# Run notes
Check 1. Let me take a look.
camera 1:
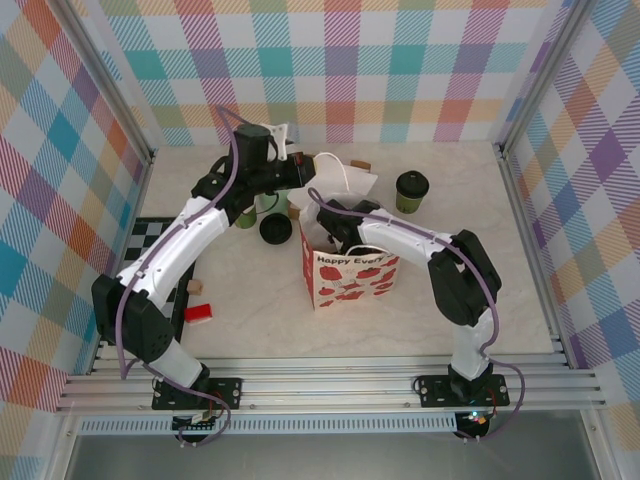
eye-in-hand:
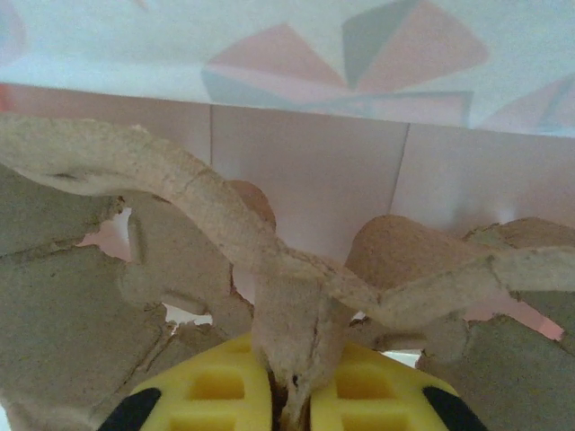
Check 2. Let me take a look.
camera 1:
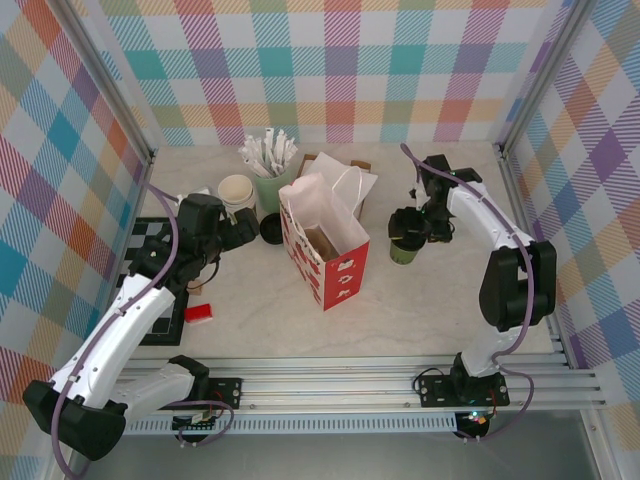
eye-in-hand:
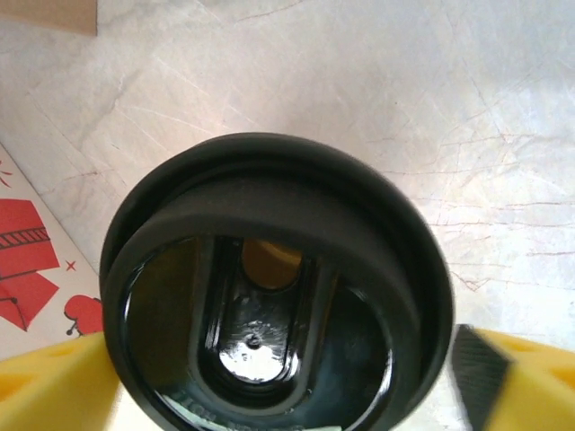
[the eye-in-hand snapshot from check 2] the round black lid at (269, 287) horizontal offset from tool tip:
5 mm to the left
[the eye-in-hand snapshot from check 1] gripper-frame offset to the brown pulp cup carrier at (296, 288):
1 mm to the right, 32 mm up, 16 mm back
